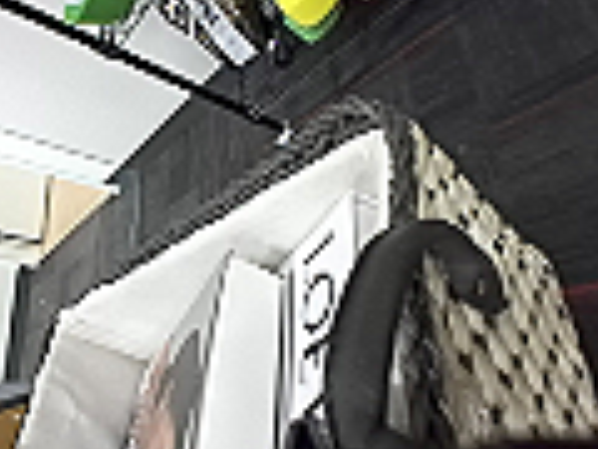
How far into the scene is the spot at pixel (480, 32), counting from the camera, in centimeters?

92.9 centimeters

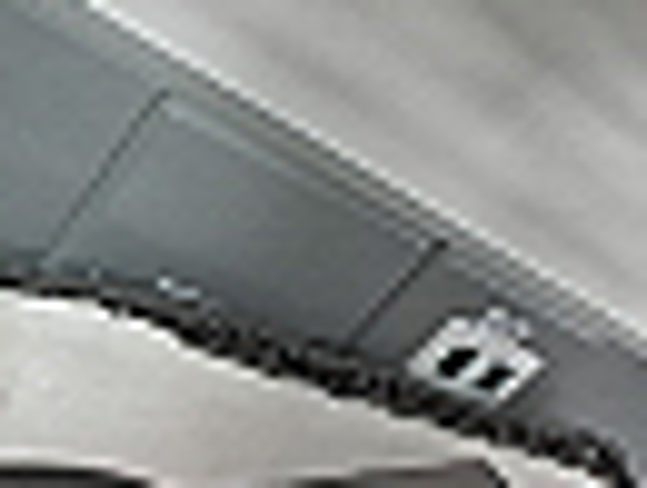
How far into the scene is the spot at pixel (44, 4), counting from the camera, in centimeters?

21.8 centimeters

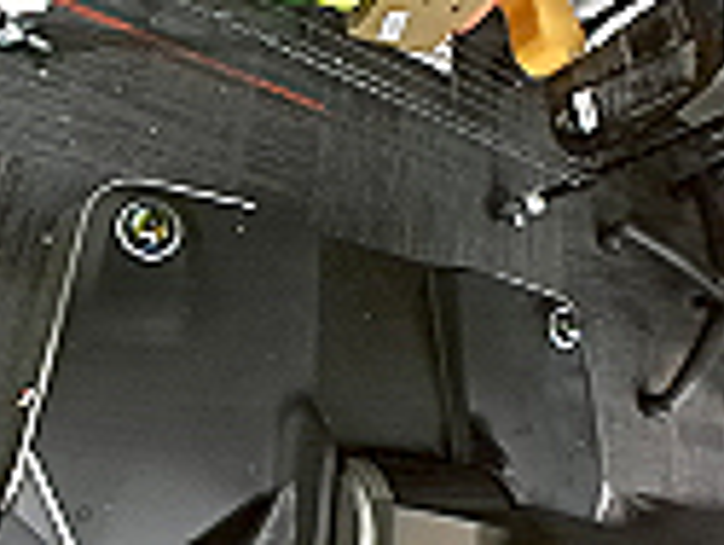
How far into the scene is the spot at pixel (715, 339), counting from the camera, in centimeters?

117.5 centimeters

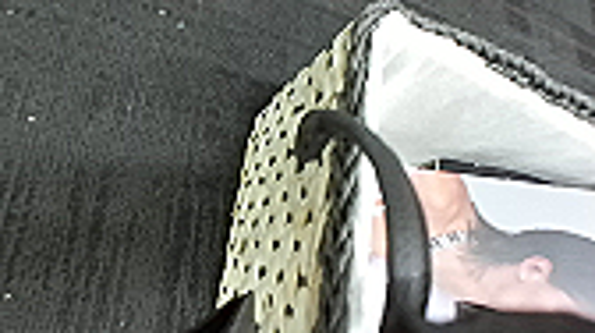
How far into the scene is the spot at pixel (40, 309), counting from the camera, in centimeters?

21.8 centimeters

